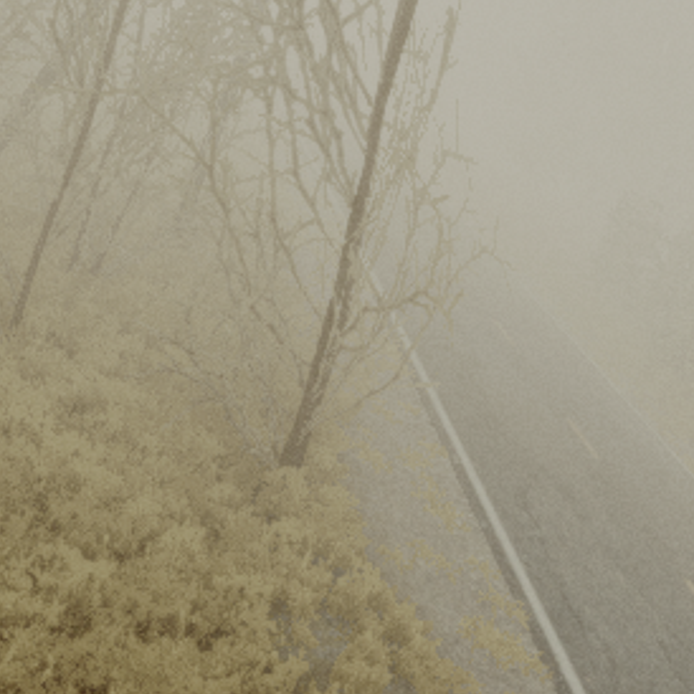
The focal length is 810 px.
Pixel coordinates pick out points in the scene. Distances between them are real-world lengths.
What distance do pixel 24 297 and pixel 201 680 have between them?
17.8 feet

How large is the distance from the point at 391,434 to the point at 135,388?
448 centimetres

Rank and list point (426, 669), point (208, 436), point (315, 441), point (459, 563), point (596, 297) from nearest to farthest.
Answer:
point (426, 669)
point (208, 436)
point (459, 563)
point (315, 441)
point (596, 297)

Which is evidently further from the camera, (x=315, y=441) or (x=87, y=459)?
(x=315, y=441)

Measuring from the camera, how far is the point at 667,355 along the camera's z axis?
25913 millimetres

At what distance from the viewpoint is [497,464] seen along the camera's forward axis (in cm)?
1366

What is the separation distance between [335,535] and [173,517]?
6.23 ft

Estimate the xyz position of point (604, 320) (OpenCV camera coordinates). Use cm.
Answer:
(863, -73, 2754)

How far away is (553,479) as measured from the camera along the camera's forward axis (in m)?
14.1

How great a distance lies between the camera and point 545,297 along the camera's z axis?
28.5 meters

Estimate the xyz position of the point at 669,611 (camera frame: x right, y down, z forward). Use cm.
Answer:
(478, 396, 1165)

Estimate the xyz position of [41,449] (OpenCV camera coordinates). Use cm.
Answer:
(-311, 109, 817)

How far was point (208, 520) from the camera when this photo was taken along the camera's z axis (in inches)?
358

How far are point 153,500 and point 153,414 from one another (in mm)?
1758

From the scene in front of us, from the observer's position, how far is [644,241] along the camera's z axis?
32.2 m

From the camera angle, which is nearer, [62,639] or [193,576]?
[62,639]

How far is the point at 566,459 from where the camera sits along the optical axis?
15141 mm

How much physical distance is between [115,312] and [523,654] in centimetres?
747

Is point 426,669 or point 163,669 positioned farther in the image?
point 426,669

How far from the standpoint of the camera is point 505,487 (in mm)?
13016

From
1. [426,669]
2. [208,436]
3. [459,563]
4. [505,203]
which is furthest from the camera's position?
[505,203]
